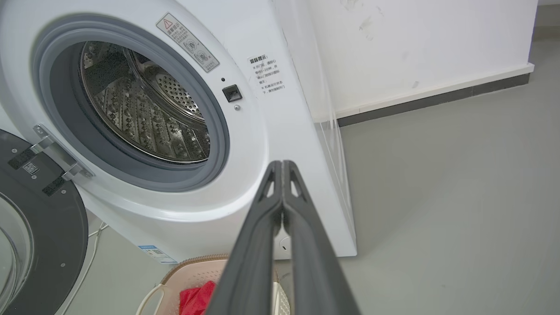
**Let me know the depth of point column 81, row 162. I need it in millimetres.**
478 millimeters.

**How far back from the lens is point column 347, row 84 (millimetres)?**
886 millimeters.

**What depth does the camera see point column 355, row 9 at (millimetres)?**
717 millimeters.

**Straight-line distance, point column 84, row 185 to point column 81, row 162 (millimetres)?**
65 millimeters.

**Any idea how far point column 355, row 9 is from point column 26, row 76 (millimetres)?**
825 millimeters.

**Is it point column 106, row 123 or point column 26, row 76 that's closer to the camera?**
Point column 26, row 76.

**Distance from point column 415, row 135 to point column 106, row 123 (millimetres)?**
920 millimeters.

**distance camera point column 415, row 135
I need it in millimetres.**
805 millimeters.

